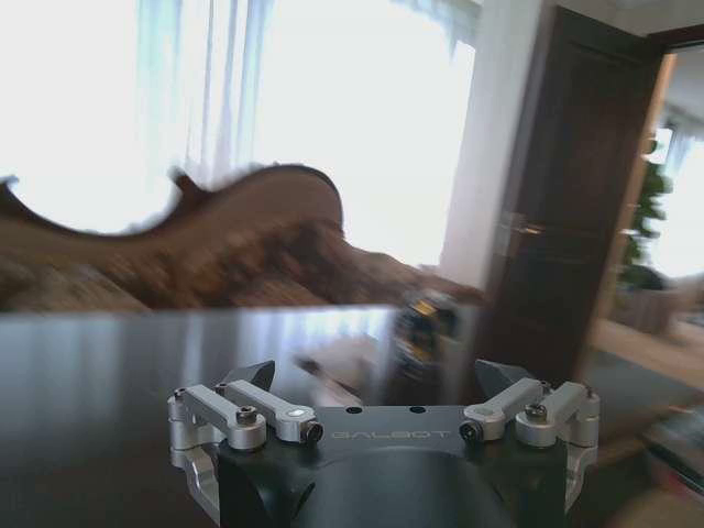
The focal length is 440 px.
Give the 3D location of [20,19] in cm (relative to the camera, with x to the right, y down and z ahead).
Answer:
(-135.1, -101.8, 175.8)

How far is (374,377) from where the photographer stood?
51.7cm

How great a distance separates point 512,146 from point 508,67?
421 mm

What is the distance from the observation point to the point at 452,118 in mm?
2990

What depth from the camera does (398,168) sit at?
9.460 ft

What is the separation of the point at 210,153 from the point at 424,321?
2.025 meters

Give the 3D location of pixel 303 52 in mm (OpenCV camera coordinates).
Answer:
(-276, -1210, 2404)

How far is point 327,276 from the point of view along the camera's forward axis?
1810mm

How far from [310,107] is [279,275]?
1243 mm

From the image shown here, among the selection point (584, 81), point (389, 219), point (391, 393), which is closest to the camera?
point (391, 393)

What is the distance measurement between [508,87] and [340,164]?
102.5 cm

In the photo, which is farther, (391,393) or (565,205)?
(565,205)

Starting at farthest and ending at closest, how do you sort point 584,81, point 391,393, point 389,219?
point 389,219 > point 584,81 > point 391,393

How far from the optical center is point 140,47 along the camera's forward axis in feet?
6.565

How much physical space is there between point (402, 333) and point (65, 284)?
1206 mm

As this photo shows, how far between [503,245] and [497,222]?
0.127 metres

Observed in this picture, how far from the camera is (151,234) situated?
65.69 inches

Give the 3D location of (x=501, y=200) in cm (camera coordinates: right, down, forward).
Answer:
(77.6, -35.9, 226.5)

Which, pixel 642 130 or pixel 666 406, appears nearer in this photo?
pixel 666 406

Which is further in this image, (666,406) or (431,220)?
(431,220)

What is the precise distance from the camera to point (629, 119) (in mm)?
2273

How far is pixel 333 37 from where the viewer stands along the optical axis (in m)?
2.470

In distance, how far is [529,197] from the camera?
7.207 feet
